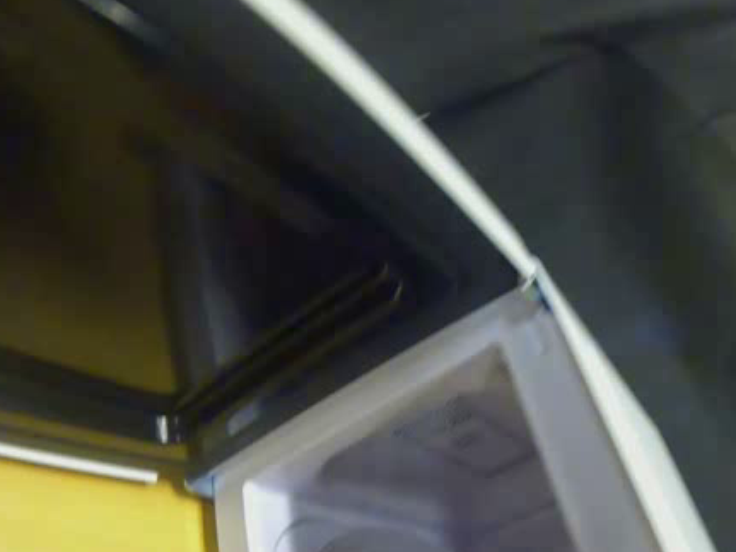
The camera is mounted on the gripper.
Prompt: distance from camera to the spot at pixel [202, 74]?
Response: around 127 mm

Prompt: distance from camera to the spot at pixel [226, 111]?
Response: around 139 mm

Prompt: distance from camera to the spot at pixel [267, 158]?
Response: around 154 mm

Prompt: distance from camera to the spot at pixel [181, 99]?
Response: around 134 mm

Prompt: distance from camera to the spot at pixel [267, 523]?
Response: around 268 mm

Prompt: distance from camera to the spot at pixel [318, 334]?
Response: around 233 mm

